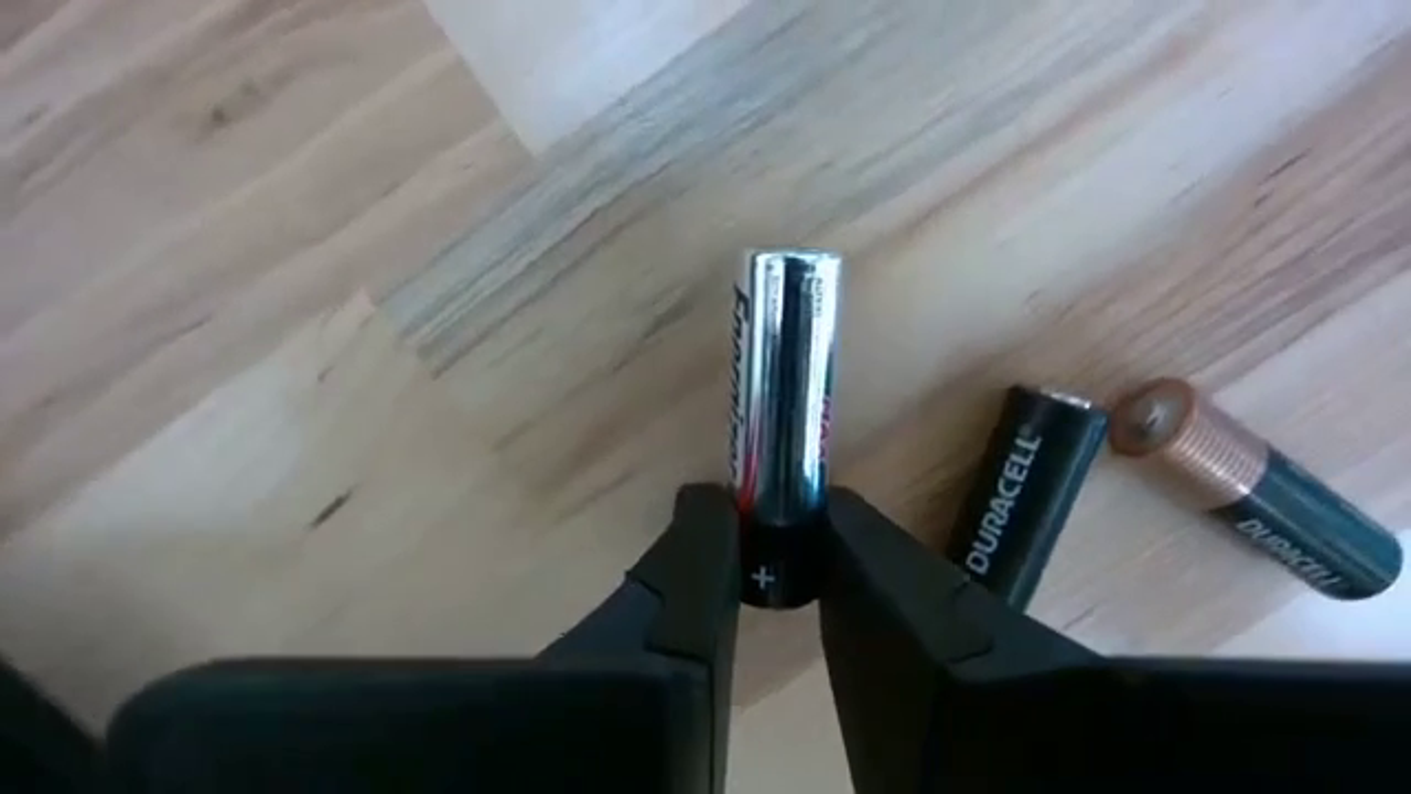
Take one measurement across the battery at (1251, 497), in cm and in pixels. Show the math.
Actual size ≈ 1.2 cm
Endpoints: (1232, 526), (1281, 455)
Apparent size = sqrt((1281 - 1232)^2 + (526 - 455)^2) = 86 px
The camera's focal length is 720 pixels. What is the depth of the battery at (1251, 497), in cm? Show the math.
Depth = focal length * actual size / apparent size = 720 * 1.2 / 86 = 10.0 cm
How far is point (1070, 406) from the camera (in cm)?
9.6
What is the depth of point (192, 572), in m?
0.102
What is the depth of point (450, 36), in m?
0.085
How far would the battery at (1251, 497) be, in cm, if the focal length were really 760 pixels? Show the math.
Depth = focal length * actual size / apparent size = 760 * 1.2 / 86 = 10.6 cm
